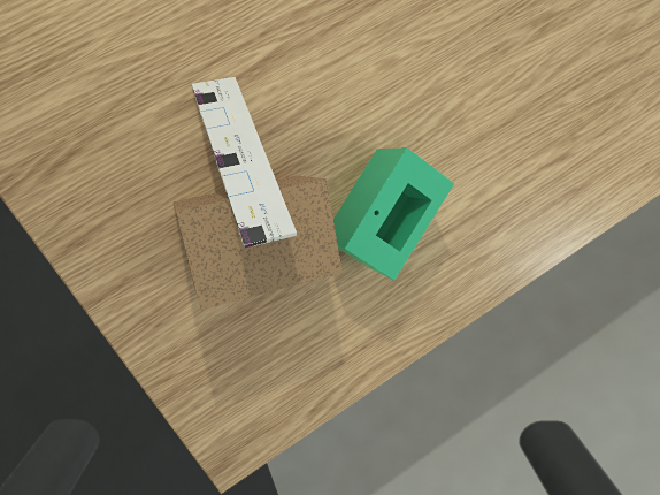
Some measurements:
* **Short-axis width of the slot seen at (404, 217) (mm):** 32 mm
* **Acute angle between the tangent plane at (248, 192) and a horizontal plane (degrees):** 44°
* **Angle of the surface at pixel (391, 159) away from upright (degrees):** 0°
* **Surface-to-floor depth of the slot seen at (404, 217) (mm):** 50 mm
